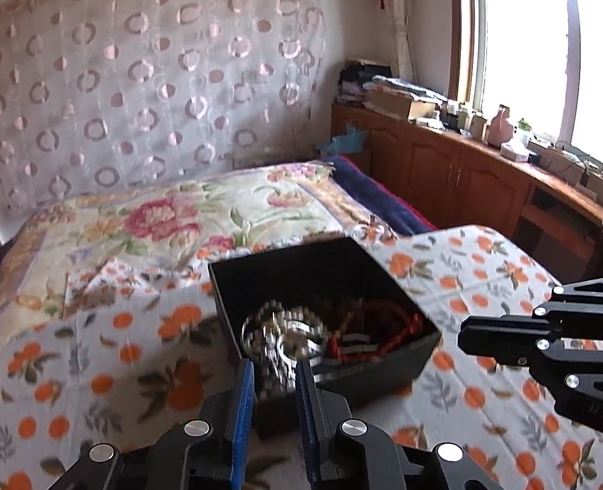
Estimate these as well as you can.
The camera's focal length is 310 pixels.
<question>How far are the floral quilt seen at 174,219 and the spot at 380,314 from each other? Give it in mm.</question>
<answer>~902 mm</answer>
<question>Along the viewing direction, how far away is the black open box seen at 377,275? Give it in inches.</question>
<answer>~9.5 in</answer>
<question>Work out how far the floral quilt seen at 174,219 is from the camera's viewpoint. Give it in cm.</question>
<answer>~97.9 cm</answer>
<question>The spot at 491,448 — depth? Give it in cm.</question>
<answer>~16.0 cm</answer>
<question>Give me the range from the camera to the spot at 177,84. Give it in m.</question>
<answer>~1.619 m</answer>
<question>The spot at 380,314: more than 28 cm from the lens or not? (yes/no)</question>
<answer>no</answer>
